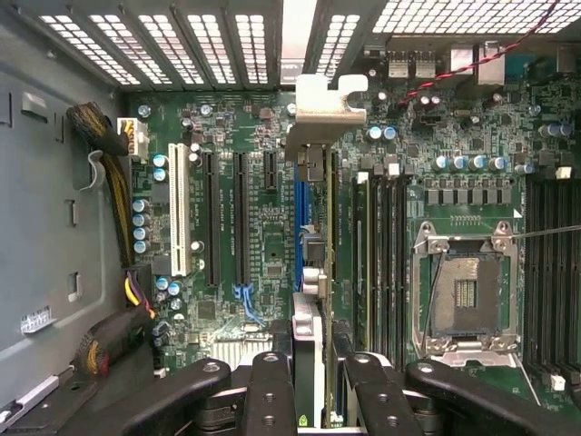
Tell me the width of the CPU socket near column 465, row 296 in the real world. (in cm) 7.7 cm
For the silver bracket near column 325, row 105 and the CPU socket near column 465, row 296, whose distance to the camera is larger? the CPU socket
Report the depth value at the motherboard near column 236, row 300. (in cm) 24.7 cm
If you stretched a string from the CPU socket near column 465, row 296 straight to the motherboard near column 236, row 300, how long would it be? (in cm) 16.1 cm
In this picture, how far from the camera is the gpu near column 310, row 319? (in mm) 142 mm
